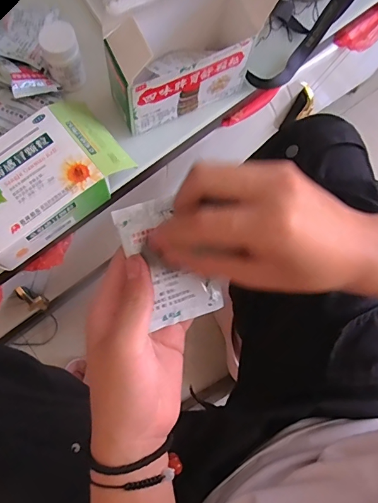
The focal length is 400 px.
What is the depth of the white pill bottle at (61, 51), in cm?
48.1
